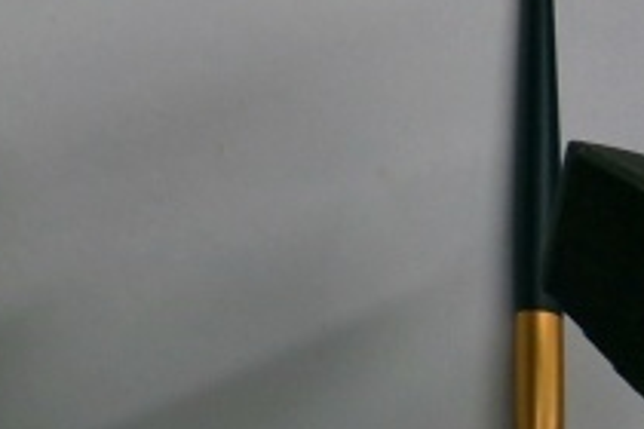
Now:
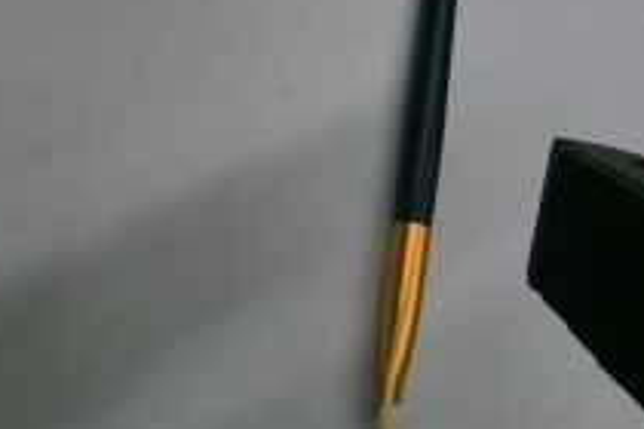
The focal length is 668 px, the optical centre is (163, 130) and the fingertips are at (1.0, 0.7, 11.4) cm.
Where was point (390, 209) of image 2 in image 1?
[511, 299]
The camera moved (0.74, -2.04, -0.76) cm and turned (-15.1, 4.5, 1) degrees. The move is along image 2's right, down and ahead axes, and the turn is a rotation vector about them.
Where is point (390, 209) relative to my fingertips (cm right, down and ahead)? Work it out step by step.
Match in image 1: (511, 299)
Lens distortion: small
With the camera's turn undone = (511, 299) rotated by (15.1, -4.5, -1) degrees = (439, 111)
Disparity in y = 111 − 209 = -98 px
Pixels from centre = 111 − 130 = -19 px
Depth = (focal length × move down − pixels from centre × move ahead) / disparity = (668 × (-2.04) − (-19) × (-0.76)) / (-98) = (-1362.72 − 14.44) / (-98) = -1377.16 / (-98) = 14.1 cm
Right of the camera = (x − centre x) × depth / focal length = (390 − 163) × 14.1 / 668 = 4.8 cm
Down from the camera = (y − centre y) × depth / focal length = (209 − 130) × 14.1 / 668 = 1.7 cm
From the fingertips = (right, down, depth) − fingertips = (4.8, 1.7, 14.1) − (1.0, 0.7, 11.4) = (3.8, 1.0, 2.7) cm
Between the fingers? no
